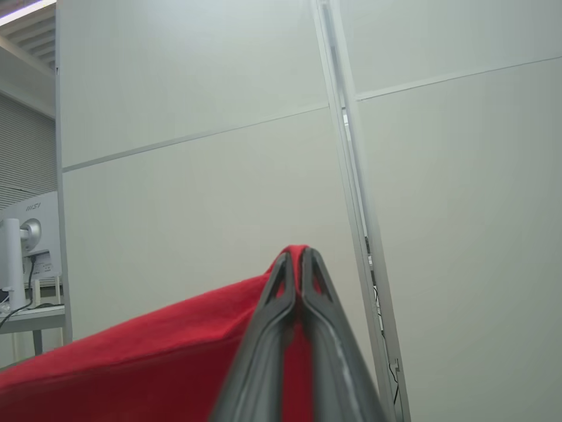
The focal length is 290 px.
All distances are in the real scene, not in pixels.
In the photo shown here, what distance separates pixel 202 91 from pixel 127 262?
60.1 centimetres

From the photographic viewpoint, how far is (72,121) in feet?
3.647

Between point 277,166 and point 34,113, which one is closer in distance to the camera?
point 277,166

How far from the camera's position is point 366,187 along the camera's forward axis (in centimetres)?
81.4

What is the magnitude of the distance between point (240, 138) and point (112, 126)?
1.582 feet

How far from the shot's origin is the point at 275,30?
96.1cm

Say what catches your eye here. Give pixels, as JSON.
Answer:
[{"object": "garment", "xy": [128, 363]}]

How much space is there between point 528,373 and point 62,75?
5.752 ft

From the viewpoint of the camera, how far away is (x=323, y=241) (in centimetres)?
81.4

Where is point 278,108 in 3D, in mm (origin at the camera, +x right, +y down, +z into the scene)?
(-7, -312, 912)

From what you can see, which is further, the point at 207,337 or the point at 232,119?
the point at 232,119

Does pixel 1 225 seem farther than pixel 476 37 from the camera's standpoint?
Yes

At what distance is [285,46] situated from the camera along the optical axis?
3.089 feet

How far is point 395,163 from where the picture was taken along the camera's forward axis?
2.643 ft

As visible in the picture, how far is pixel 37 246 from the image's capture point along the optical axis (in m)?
1.120

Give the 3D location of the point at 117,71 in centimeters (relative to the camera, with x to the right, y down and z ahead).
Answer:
(-58.2, -49.8, 109.6)

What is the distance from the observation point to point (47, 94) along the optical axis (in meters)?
2.807

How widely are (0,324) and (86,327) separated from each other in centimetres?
35.2
